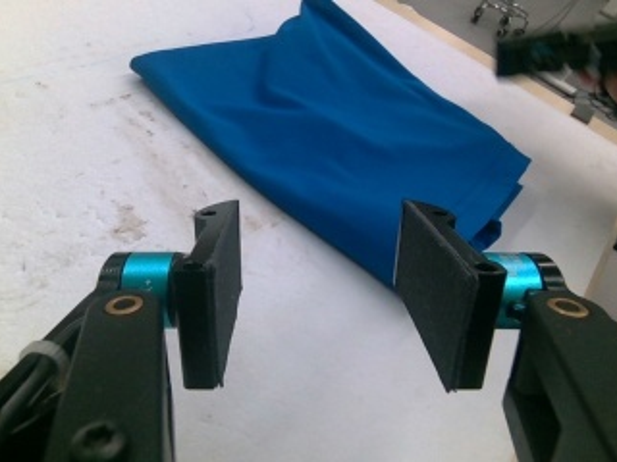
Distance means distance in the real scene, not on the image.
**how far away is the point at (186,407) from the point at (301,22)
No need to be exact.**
approx. 28cm

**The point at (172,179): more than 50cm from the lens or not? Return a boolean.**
false

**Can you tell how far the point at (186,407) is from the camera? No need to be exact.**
approx. 14cm

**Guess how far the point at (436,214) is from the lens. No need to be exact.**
approx. 10cm

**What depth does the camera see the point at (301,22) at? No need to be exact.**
approx. 31cm

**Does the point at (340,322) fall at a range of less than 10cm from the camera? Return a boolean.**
false

